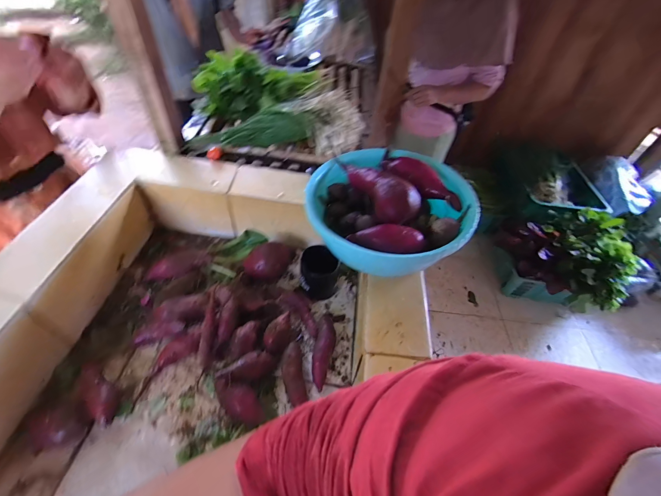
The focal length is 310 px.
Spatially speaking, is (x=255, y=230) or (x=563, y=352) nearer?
(x=255, y=230)

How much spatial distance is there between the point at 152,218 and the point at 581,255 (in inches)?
71.19

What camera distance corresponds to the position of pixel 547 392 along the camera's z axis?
0.155 metres

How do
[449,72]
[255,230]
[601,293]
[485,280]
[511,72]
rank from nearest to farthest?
[255,230]
[449,72]
[601,293]
[485,280]
[511,72]

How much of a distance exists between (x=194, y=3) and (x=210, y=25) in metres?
0.094

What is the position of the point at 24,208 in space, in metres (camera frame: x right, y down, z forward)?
(-0.689, -0.088, 0.703)

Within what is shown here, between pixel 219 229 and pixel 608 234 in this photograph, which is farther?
pixel 608 234

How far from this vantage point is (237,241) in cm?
74.1

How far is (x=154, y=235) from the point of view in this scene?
2.487ft

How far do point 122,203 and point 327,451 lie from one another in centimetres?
62.9

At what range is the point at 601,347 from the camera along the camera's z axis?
1552 mm

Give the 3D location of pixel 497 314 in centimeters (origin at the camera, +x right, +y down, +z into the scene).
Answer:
(88.3, 35.4, 165.4)

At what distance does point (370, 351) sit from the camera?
0.457 metres

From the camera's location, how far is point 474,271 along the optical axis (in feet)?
5.942

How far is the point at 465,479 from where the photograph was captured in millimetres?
151

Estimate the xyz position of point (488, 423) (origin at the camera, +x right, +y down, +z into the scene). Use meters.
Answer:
(0.080, 0.089, 0.157)

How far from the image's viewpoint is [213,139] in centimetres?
75.2

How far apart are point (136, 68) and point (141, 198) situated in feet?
0.837

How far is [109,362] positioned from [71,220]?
26.1cm

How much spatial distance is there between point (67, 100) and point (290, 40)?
0.907 m

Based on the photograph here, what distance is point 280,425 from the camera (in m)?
0.294

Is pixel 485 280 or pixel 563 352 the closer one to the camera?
pixel 563 352

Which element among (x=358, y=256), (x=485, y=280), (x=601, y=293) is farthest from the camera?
(x=485, y=280)
